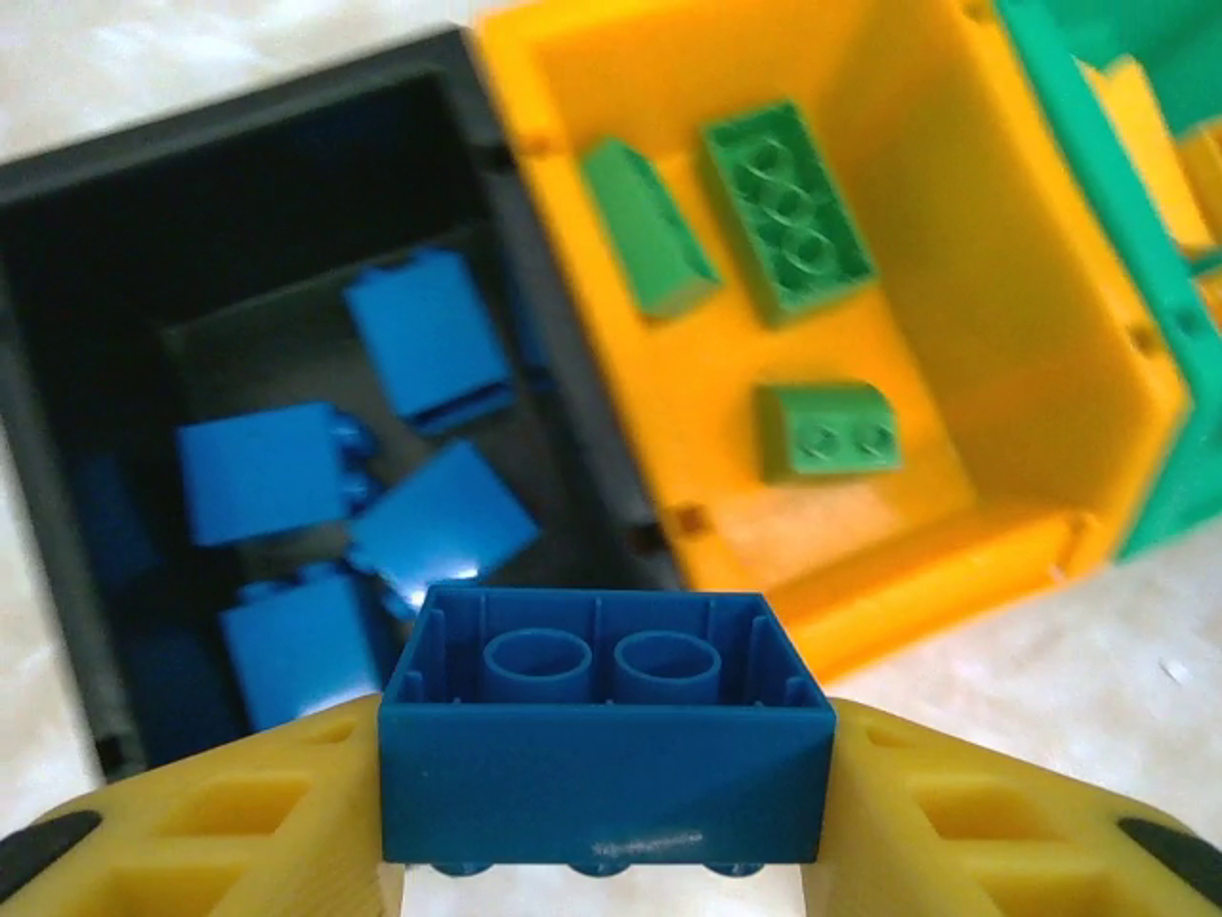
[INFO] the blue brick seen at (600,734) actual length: 4.8 cm.
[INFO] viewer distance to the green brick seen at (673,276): 20.9 cm.
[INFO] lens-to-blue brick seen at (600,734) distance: 8.0 cm.
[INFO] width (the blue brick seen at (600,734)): 3.4 cm.
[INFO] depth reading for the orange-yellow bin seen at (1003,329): 20.2 cm.
